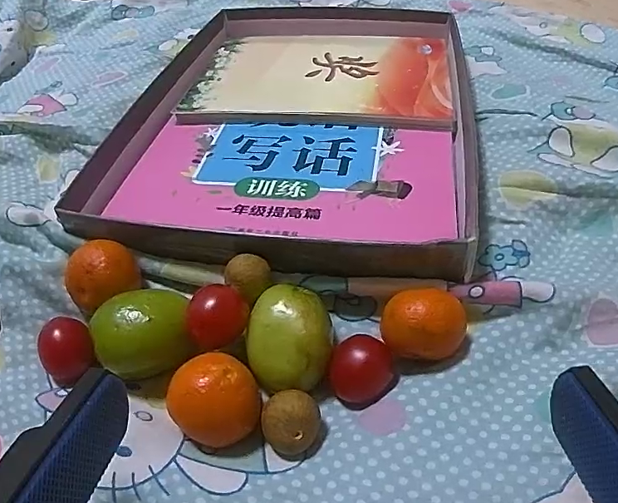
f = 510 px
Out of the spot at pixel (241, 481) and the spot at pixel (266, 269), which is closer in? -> The spot at pixel (241, 481), by the look of it.
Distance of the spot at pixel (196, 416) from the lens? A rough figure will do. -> Estimated at 20 cm.
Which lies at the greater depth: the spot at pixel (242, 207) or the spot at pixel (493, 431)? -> The spot at pixel (242, 207) lies farther out.
